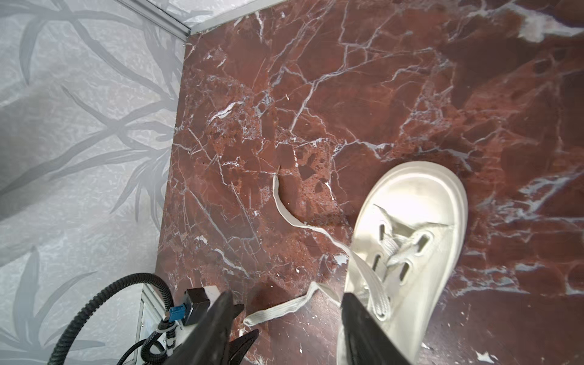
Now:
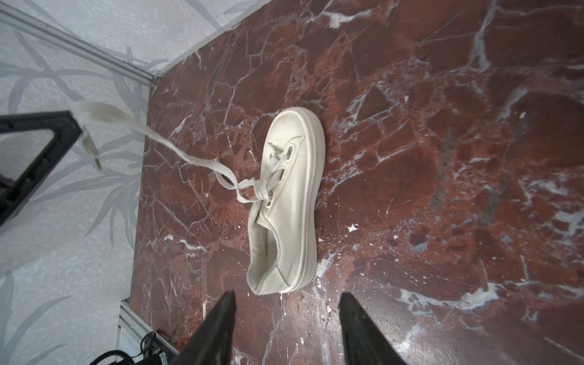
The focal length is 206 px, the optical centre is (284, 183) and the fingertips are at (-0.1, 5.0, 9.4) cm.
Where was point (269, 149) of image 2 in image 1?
[377, 216]
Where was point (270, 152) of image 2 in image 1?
[381, 224]
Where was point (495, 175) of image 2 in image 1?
out of view
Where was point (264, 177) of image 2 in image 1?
[377, 269]
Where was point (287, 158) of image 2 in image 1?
[417, 250]
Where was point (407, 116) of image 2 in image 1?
out of view
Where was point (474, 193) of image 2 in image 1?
out of view
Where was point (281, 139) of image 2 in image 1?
[405, 211]
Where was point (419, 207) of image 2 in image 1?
out of view
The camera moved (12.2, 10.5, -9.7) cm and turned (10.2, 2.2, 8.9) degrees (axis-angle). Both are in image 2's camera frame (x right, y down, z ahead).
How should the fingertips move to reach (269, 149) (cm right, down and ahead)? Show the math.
Same point in image 1: (377, 216)
Lens distortion: small
With the camera's turn undone = (377, 216) rotated by (-10.2, -2.2, -8.9) degrees = (378, 239)
Parallax in x = 378 - 269 = 109 px
Pixels from centre = 378 - 284 = 94 px
Depth = (focal length × move right - pixels from centre × move ahead) / parallax = (206 × 12.2 - 94 × (-9.7)) / 109 = (2513.2 - (-911.8)) / 109 = 3425 / 109 = 31.4 cm
Right of the camera ≈ -2.4 cm
Down from the camera ≈ -4.9 cm
Offset = (right, down, depth) - fingertips = (-2.4, -4.9, 31.4) - (-0.1, 5.0, 9.4) = (-2.3, -9.9, 22.0) cm
If I closed now, would that point be between the fingertips? no
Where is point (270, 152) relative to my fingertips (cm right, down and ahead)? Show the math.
Same point in image 1: (381, 224)
Lens distortion: small
With the camera's turn undone = (381, 224) rotated by (-10.2, -2.2, -8.9) degrees = (384, 247)
Parallax in x = 384 - 270 = 114 px
Pixels from centre = 384 - 284 = 100 px
Depth = (focal length × move right - pixels from centre × move ahead) / parallax = (206 × 12.2 - 100 × (-9.7)) / 114 = (2513.2 - (-970)) / 114 = 3483.2 / 114 = 30.6 cm
Right of the camera ≈ -2.1 cm
Down from the camera ≈ -4.3 cm
Offset = (right, down, depth) - fingertips = (-2.1, -4.3, 30.6) - (-0.1, 5.0, 9.4) = (-2.0, -9.3, 21.2) cm
If I closed now, would that point be between the fingertips? no
